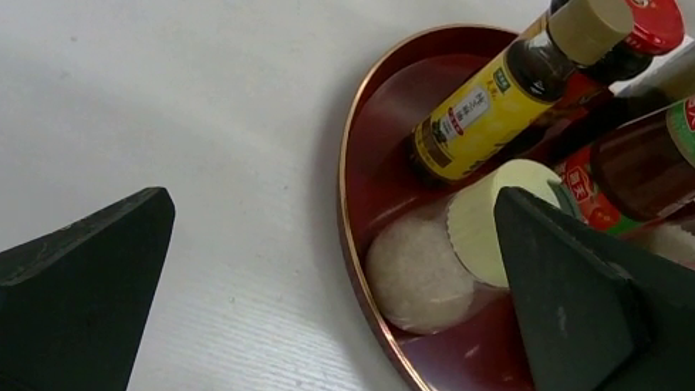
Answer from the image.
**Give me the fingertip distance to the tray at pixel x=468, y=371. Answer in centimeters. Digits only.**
19.8

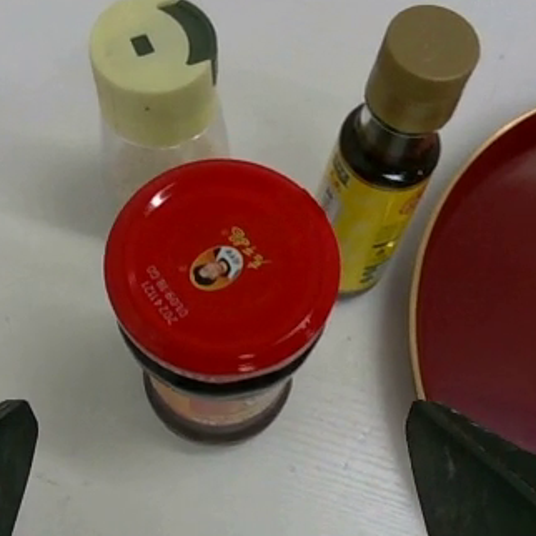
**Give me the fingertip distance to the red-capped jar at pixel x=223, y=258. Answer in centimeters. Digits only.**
5.0

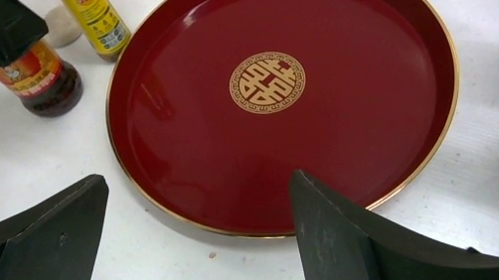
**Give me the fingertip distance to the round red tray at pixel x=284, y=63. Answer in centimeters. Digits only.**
24.6

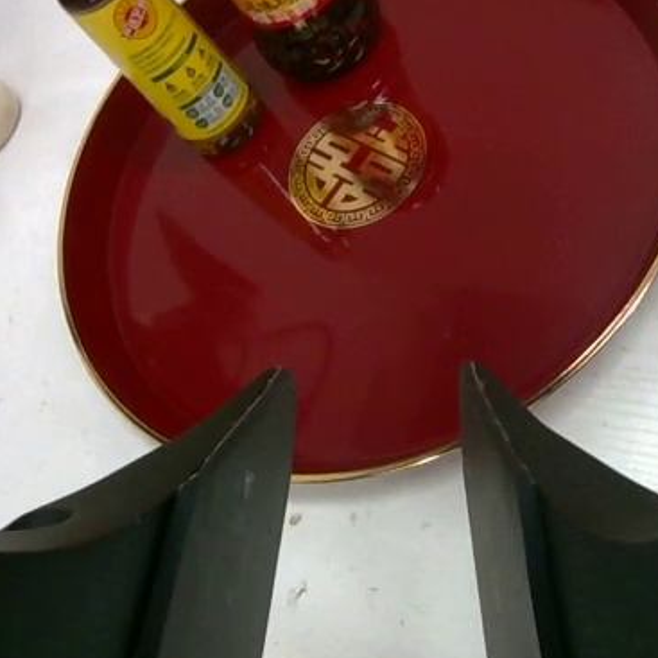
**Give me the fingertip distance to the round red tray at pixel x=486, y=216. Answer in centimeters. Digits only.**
16.4

